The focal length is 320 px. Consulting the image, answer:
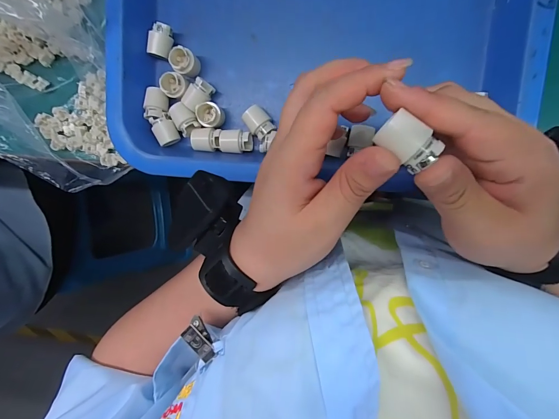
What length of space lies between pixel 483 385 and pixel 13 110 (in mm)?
413

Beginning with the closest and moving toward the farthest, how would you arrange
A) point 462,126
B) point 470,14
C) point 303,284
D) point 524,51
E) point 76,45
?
point 462,126, point 303,284, point 524,51, point 470,14, point 76,45

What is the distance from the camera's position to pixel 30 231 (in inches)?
20.47

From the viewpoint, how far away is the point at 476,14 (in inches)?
10.28

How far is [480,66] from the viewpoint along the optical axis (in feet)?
0.864

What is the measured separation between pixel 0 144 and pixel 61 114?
0.065 meters

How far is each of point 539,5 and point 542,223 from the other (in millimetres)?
173

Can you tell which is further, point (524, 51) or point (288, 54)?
point (288, 54)

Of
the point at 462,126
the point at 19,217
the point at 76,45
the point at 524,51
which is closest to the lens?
the point at 462,126

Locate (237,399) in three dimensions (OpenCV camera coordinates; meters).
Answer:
(-0.021, 0.094, 0.158)

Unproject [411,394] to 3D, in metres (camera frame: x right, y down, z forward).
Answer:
(0.064, 0.089, 0.153)

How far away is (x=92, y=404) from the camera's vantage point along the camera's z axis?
0.223 meters

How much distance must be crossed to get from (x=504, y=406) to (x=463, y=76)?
0.250 meters

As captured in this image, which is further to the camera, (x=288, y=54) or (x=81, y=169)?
(x=81, y=169)

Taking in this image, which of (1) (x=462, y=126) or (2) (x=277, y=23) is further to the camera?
(2) (x=277, y=23)

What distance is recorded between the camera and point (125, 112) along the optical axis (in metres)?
0.278

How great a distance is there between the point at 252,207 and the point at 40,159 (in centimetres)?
24.8

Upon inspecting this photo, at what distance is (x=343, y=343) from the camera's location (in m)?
0.159

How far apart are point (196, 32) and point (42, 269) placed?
19.06 inches

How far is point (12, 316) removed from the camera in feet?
1.720

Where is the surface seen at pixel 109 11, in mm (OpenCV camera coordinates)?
(-141, -165, 264)

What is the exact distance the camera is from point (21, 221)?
0.518m

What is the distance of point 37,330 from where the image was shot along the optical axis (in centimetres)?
115.7
